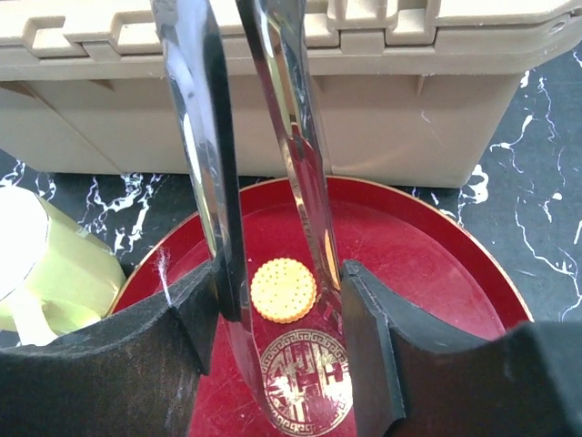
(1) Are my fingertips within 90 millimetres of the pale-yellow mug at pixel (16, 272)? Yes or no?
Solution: no
